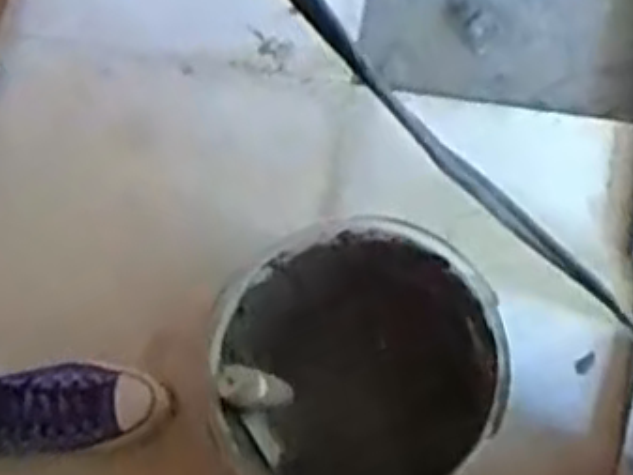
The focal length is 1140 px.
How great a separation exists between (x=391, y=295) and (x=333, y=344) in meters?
0.09

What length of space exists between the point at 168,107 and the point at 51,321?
30.9cm

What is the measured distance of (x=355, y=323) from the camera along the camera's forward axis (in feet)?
4.55

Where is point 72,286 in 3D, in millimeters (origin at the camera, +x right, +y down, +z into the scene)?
(-309, 62, 1463)

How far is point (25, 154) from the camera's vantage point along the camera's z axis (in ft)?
4.86

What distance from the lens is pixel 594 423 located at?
1.32 meters

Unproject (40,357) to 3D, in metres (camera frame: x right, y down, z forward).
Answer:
(-0.343, 0.150, 1.436)

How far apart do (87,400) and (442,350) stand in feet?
1.35

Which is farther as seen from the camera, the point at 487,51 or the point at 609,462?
the point at 487,51

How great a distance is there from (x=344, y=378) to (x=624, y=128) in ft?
1.53

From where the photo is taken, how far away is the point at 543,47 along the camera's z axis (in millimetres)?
1469

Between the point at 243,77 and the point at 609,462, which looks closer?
the point at 609,462

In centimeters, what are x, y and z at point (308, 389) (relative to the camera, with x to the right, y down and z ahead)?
(-0.9, 18.1, 136.0)

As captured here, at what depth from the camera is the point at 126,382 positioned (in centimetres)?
131.7

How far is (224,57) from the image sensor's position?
1469 mm

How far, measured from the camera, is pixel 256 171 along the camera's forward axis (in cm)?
145.8

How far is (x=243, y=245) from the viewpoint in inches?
56.91

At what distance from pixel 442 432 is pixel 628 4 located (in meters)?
0.63

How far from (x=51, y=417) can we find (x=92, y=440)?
0.172 ft

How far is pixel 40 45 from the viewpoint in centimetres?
147.9
